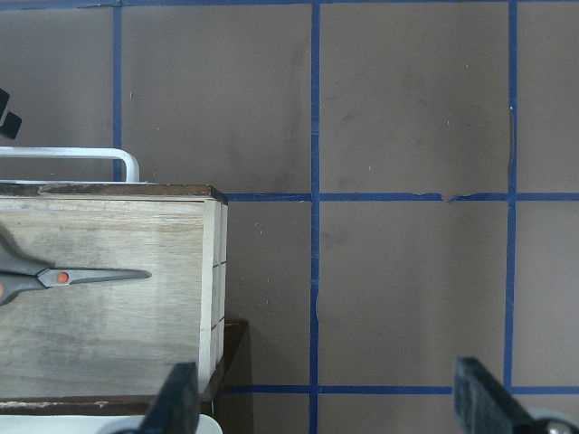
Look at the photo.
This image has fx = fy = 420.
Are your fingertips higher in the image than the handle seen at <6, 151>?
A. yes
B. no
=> B.
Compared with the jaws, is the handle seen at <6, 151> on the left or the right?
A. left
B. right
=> A.
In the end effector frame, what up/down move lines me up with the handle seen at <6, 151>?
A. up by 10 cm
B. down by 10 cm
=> A.
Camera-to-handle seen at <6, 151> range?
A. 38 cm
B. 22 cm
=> A.
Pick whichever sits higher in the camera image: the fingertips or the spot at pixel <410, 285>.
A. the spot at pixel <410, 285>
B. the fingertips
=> A.
